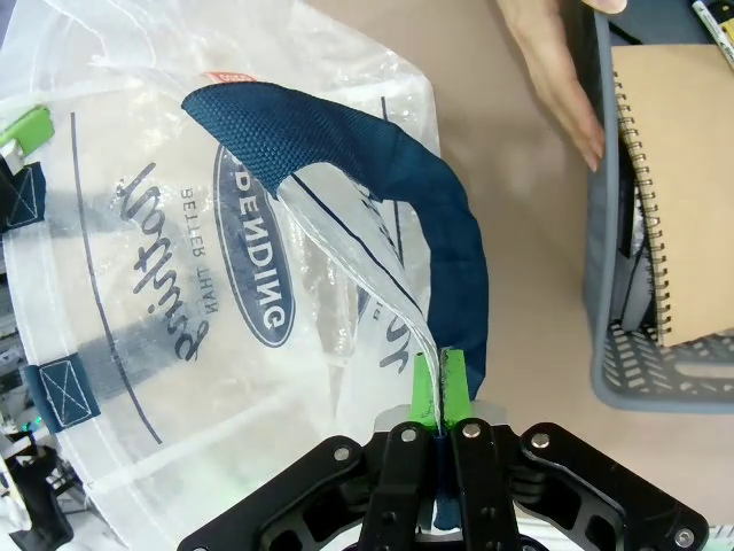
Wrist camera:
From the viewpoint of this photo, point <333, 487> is 9.0 cm away.
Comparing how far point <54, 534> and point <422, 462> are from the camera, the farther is point <54, 534>.
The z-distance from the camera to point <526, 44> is 21.8 cm.
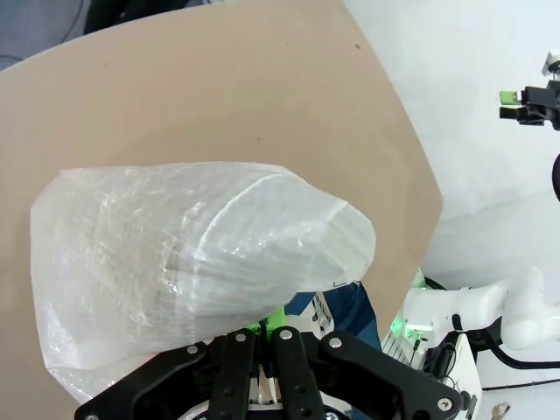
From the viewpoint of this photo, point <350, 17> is 65.1 cm away.
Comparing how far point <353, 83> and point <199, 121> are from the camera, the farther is point <353, 83>.
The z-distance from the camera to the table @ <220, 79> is 37.2 cm.
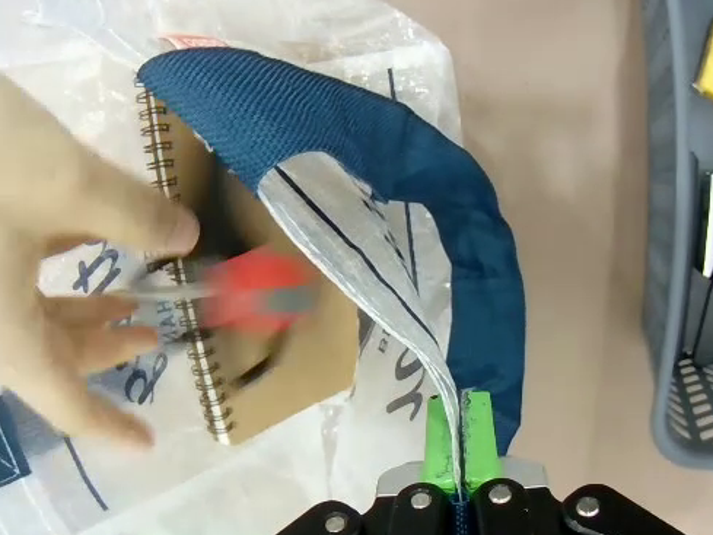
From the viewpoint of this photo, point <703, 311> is 29.3 cm away.
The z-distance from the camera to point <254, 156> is 12.5 cm.
